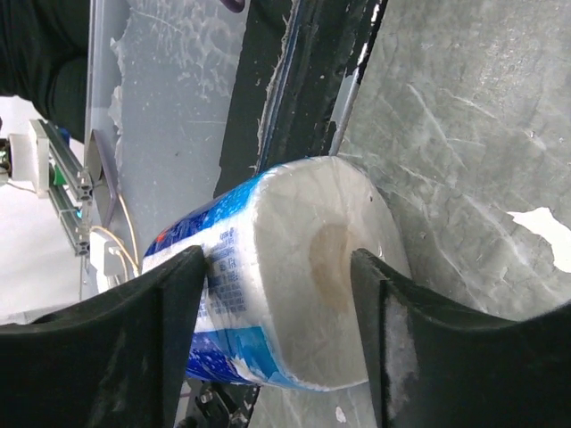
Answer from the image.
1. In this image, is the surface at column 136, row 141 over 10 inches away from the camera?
yes
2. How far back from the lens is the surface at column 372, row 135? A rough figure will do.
8 inches
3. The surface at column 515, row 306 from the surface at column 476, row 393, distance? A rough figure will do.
5 inches
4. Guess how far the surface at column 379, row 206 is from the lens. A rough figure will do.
7 inches
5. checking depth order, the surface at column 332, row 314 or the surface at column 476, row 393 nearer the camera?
the surface at column 476, row 393
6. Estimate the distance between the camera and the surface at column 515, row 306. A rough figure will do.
6 inches
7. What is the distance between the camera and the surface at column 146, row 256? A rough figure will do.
8 inches
